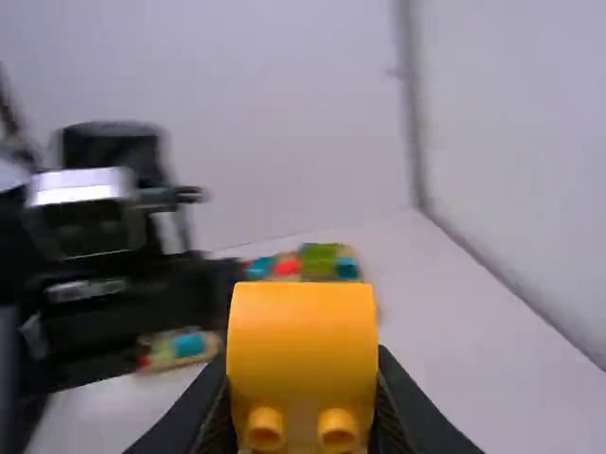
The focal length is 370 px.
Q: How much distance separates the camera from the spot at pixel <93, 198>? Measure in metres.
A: around 0.169 m
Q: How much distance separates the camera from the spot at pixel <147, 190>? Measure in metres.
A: around 0.190 m
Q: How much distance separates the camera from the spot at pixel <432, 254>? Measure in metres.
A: around 0.679 m
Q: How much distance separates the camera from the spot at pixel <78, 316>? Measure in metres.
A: around 0.211 m
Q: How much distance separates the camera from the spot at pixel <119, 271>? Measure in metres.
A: around 0.216 m
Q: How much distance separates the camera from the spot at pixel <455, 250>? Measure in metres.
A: around 0.679 m
